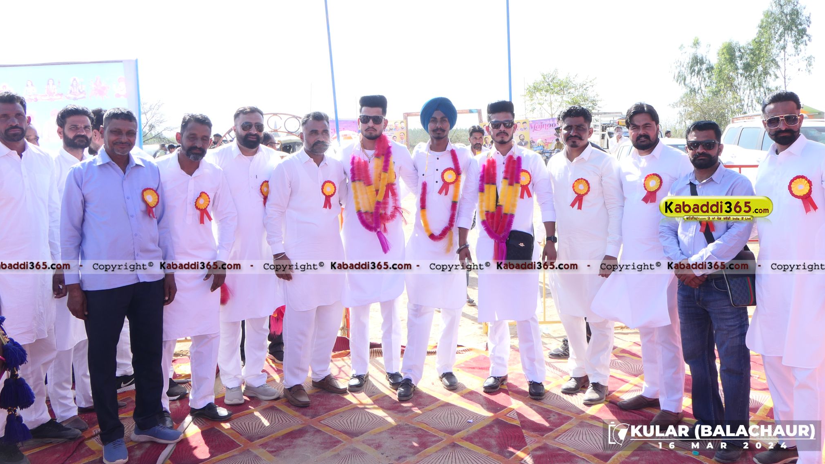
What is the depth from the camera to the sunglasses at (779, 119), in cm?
317.7
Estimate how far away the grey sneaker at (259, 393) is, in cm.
452.6
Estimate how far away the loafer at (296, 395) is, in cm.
432.5
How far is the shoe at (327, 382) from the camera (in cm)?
452.6
